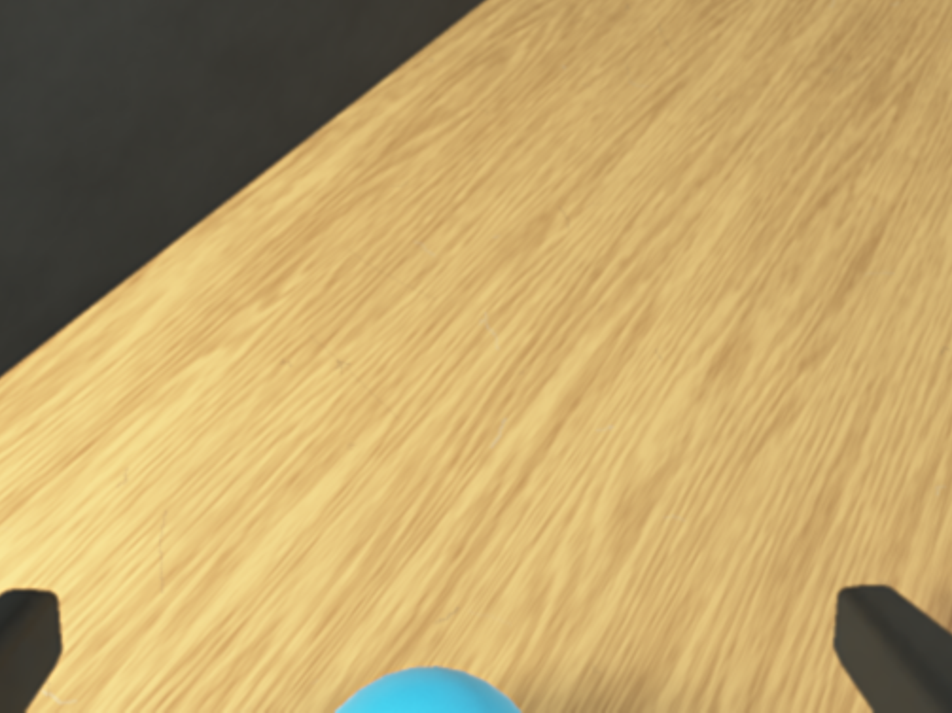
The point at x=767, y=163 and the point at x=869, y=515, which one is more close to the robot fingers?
the point at x=869, y=515
